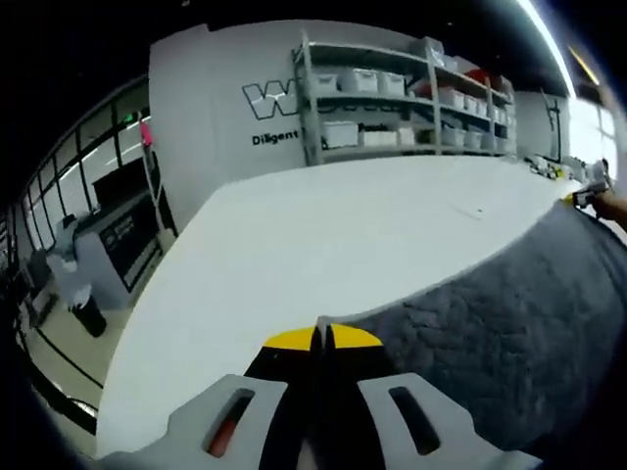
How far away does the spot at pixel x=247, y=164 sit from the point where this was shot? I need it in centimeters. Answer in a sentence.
It's 213.9 cm away.
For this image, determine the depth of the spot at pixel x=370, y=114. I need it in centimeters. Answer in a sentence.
The depth is 227.0 cm.
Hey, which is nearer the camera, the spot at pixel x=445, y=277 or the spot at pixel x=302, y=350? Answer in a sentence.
The closer one is the spot at pixel x=302, y=350.
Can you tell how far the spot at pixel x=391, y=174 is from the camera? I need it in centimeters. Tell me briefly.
Roughly 50.9 cm.
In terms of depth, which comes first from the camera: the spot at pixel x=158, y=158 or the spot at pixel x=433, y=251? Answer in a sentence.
The spot at pixel x=433, y=251 is nearer the lens.
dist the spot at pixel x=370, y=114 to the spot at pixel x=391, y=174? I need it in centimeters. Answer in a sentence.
The distance is about 228.7 cm.
